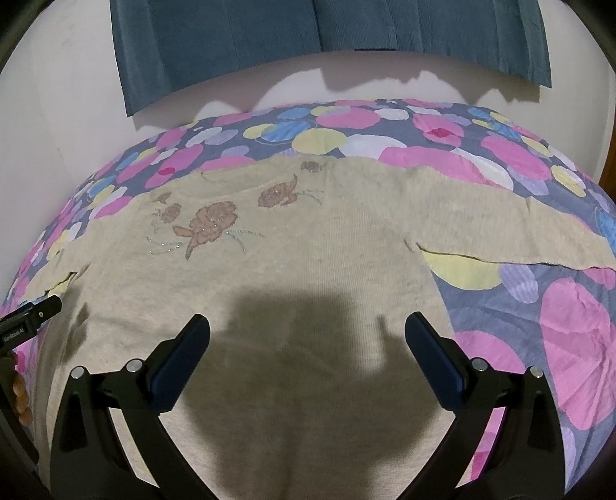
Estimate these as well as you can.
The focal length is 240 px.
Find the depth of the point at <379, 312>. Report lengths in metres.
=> ~0.153 metres
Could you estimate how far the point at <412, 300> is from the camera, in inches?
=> ~6.1 inches
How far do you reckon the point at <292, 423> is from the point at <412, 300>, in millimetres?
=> ~114 millimetres
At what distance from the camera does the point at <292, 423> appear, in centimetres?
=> ~10.5 centimetres
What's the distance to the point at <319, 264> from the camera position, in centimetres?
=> ~19.3 centimetres
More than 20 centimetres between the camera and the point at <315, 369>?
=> nope
